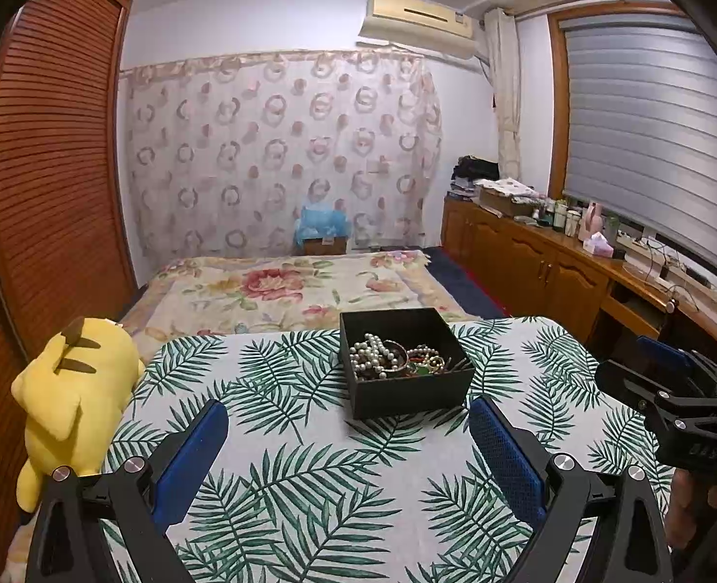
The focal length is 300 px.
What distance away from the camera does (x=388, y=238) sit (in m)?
2.295

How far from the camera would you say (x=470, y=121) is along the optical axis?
2.035m

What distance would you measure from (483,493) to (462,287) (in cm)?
112.3

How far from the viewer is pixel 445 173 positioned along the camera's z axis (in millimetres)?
2212

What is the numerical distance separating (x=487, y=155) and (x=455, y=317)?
1.804 metres

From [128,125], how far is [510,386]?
2492mm

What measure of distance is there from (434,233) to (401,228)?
0.320m

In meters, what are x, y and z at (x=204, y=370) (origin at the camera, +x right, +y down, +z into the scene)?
(-0.199, 0.099, 0.342)

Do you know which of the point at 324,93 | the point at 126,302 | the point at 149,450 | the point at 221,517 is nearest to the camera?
the point at 221,517

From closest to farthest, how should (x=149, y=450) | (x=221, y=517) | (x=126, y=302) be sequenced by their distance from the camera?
(x=221, y=517)
(x=149, y=450)
(x=126, y=302)

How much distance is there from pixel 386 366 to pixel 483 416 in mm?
253

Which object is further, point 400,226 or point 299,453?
point 400,226

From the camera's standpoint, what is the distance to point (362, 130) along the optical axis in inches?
76.26

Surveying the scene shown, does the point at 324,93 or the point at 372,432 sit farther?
the point at 324,93

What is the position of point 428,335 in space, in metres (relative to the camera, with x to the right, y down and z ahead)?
(0.095, 0.059, 0.397)

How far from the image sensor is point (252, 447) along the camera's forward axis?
0.250m

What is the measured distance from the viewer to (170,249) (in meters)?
1.914

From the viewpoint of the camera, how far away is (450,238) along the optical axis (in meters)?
2.287

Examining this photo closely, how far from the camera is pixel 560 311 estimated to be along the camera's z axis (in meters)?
1.275

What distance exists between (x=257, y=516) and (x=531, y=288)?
5.495 feet

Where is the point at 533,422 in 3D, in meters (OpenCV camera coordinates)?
(0.205, 0.147, 0.282)

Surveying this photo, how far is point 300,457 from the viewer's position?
24.7cm

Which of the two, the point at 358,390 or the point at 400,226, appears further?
the point at 400,226
